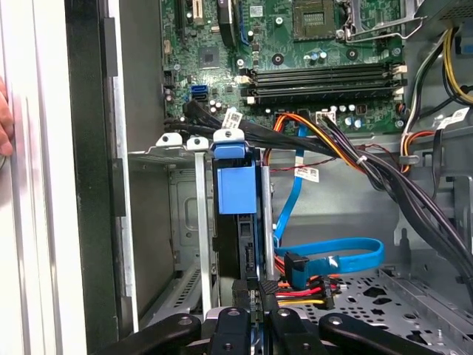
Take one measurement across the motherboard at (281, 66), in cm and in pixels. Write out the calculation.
Real size ≈ 24.0 cm
Edge pixels: (163, 66), (404, 66)
Apparent size = 404 - 163 = 241 px
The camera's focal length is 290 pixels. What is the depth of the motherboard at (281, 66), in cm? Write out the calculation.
Depth = focal length · real size / apparent size = 290 · 24.0 / 241 = 28.9 cm
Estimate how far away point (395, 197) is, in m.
0.227
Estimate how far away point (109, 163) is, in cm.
15.6
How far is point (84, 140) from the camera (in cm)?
15.5
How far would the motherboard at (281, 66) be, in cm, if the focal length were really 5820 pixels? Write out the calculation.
Depth = focal length · real size / apparent size = 5820 · 24.0 / 241 = 579.6 cm
